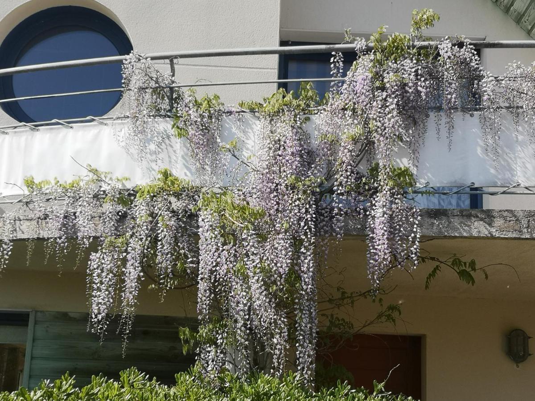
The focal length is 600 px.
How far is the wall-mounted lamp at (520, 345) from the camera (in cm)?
625.8
